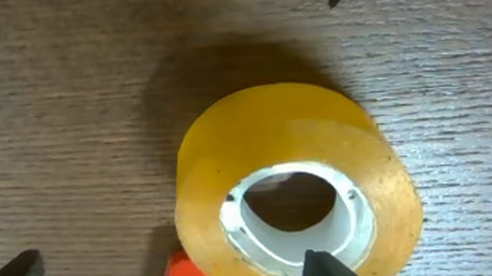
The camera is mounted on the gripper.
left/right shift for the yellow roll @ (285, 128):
Right by 2 cm
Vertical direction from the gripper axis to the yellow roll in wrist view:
Up
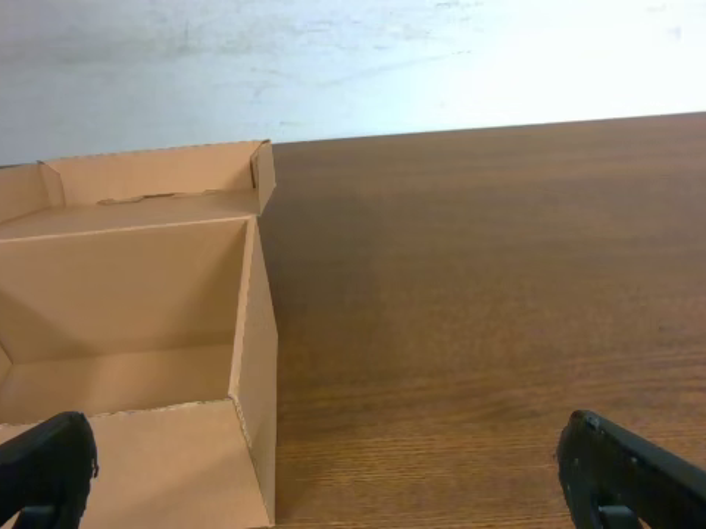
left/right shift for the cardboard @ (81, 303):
Left by 16 cm
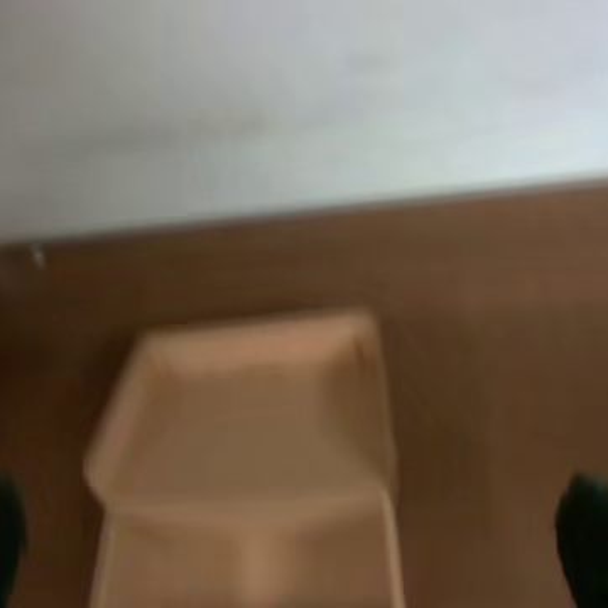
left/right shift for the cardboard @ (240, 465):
Left by 5 cm
